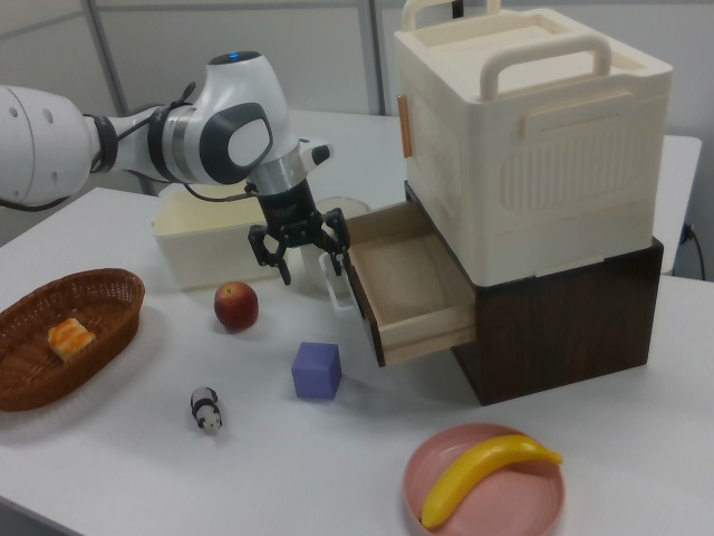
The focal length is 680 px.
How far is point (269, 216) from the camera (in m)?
0.939
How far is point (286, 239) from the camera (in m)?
0.975
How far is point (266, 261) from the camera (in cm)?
100.8
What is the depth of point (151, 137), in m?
0.817
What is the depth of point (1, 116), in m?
0.569
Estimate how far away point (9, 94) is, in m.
0.590
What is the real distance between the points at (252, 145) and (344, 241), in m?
0.230
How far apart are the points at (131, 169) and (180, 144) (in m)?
0.089
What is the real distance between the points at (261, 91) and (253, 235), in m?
0.229
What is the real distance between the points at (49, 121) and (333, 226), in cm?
44.7
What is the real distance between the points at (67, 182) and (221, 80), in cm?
25.7
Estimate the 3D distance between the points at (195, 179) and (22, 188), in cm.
24.3
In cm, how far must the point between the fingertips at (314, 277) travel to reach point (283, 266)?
5.0
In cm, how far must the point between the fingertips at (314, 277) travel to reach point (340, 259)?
5.6
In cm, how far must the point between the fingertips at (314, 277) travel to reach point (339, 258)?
5.8
